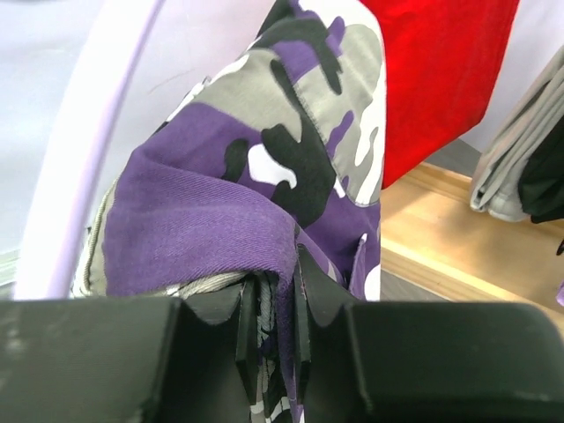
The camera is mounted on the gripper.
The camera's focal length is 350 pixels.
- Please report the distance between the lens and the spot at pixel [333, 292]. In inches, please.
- about 3.6 inches
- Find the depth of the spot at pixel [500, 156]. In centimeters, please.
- about 39.6 centimeters
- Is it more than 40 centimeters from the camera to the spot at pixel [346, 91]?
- no
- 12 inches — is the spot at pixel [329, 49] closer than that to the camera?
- yes
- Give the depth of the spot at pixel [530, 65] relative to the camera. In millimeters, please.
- about 618 millimeters
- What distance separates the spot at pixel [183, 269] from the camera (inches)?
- about 4.1 inches
